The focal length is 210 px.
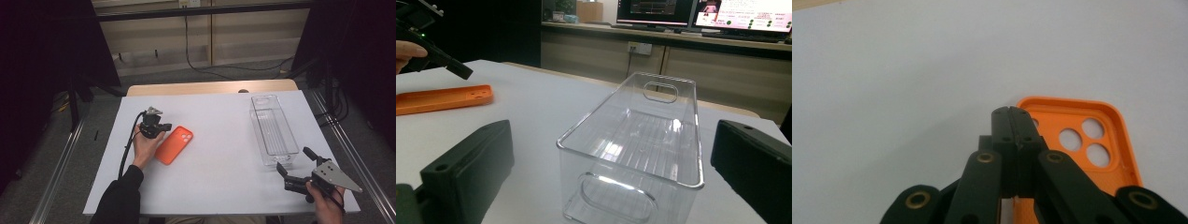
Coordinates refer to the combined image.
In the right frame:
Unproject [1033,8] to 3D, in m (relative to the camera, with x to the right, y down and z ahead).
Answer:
(0.046, -0.110, 0.221)

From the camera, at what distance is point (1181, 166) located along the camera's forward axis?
0.480 ft

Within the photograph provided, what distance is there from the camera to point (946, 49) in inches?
7.02

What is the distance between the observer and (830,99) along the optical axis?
143mm

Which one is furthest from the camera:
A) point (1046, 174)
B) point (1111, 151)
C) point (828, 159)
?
point (1111, 151)

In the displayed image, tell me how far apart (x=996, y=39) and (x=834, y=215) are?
17.2cm

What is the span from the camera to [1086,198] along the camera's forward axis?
5.2cm

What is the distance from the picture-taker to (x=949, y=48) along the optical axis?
179 millimetres

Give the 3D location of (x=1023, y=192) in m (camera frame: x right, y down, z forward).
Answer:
(0.012, 0.030, 0.076)

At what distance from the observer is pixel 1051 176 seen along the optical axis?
0.061 m

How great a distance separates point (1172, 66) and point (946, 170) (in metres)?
0.228

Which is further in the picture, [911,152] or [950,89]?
[950,89]

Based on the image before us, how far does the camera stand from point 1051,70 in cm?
17.9

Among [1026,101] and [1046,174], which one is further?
[1026,101]

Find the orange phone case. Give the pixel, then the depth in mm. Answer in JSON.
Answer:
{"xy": [1091, 141], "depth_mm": 145}

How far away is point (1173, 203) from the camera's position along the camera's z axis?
0.435 feet

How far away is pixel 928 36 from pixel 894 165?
11.6 centimetres

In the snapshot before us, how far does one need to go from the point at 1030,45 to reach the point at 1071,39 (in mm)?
43
